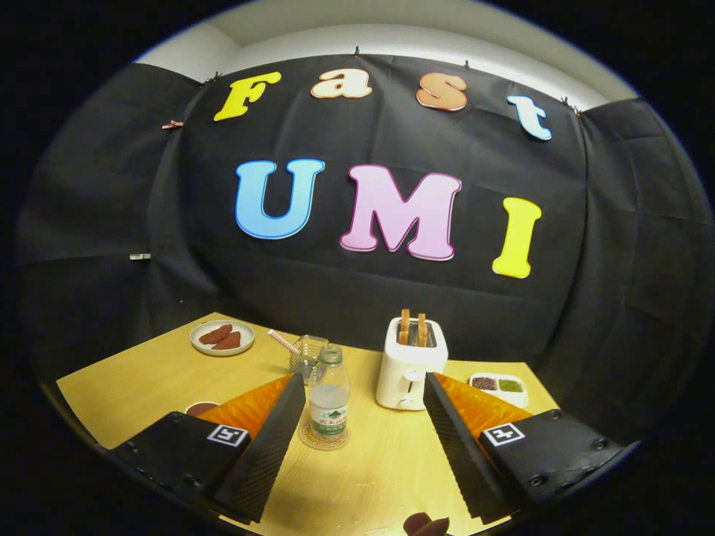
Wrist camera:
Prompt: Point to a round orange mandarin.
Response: No round orange mandarin visible.

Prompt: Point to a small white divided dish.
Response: (x=498, y=386)

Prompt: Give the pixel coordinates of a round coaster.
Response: (x=328, y=445)

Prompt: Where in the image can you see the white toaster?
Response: (x=409, y=365)

